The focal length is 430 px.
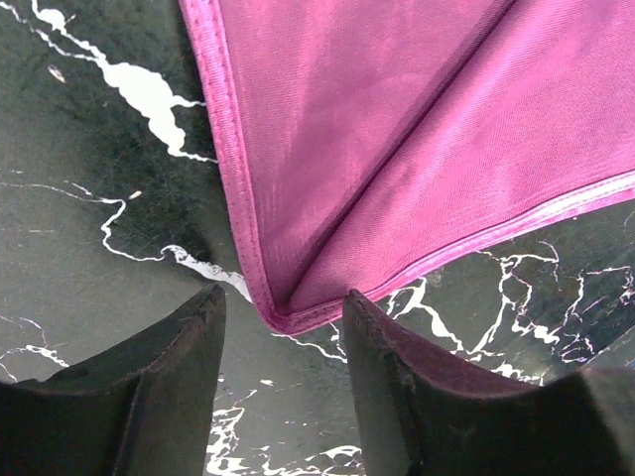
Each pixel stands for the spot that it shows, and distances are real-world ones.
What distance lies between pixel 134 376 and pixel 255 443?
174 millimetres

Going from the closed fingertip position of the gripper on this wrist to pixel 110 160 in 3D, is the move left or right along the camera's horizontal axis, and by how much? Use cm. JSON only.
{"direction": "left", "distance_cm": 4.4}

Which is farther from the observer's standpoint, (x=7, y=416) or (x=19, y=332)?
(x=19, y=332)

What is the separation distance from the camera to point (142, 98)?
108 mm

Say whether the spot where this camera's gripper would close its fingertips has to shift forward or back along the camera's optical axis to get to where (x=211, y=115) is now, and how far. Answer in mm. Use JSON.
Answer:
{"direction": "back", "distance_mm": 36}

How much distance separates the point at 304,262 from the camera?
151 mm

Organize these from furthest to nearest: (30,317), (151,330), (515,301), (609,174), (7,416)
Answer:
(515,301), (609,174), (30,317), (151,330), (7,416)

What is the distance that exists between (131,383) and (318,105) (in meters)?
0.09

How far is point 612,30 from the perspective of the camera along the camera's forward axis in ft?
0.49

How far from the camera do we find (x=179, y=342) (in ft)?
0.30

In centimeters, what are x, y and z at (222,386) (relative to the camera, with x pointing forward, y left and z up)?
(18.5, 4.2, -6.5)

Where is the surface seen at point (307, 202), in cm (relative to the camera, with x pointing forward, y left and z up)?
(14.0, 0.4, 1.1)

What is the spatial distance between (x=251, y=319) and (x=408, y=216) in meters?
0.07

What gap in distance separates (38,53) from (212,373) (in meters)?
0.09

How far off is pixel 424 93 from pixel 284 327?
0.305ft

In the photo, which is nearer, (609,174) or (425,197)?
(425,197)

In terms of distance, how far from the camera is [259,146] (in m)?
0.12

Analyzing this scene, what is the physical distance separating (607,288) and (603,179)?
11.4 centimetres

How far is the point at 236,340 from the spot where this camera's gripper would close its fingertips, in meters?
0.04

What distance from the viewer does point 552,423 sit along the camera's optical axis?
3.8 cm

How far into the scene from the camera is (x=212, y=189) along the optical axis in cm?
13.0

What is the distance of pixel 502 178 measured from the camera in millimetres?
165

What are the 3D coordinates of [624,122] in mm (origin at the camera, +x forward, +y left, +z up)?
(174, -119, 45)

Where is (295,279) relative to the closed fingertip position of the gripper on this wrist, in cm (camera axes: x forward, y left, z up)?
(0.5, -0.4, 0.4)

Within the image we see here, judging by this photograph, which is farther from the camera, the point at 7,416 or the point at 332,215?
the point at 332,215

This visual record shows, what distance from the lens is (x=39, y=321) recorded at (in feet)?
0.43

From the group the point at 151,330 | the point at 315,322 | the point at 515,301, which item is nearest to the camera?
the point at 151,330
